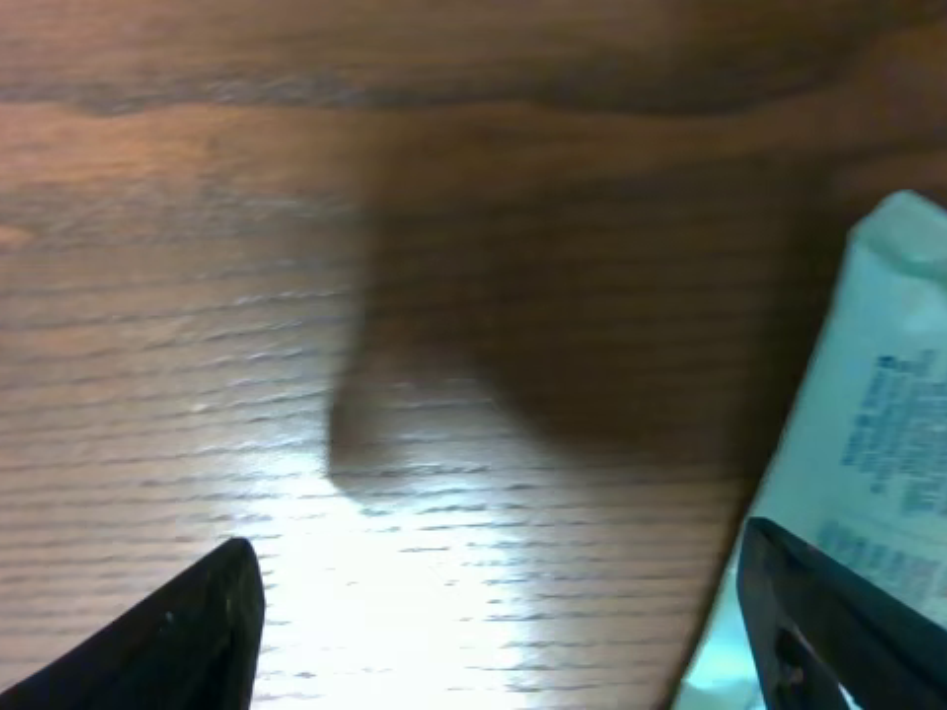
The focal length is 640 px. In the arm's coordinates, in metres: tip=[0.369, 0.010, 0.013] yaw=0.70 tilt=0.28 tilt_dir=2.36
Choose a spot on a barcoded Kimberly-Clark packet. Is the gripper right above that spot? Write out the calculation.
Barcoded Kimberly-Clark packet: at (946, 476)
Going straight down, the gripper lands at: (488, 520)
Error right in the image: about 0.073 m
Error up in the image: about 0.014 m
Image right, in the arm's axes = (cos(yaw), sin(yaw)) = (cos(0.70), sin(0.70)) = (0.765, 0.644)
Image up, in the arm's axes = (-sin(yaw), cos(yaw)) = (-0.644, 0.765)
Move = error right * image right + error up * image up = 0.073 * (0.765, 0.644) + 0.014 * (-0.644, 0.765) = (0.047, 0.058) m
Goal = tip + move = (0.369, 0.010) + (0.047, 0.058) = (0.416, 0.068) m
Distance to move = sqrt(0.047^2 + 0.058^2) = 0.075 m
Lined up (within 0.02 m)? 0.075 >= 0.02, so no
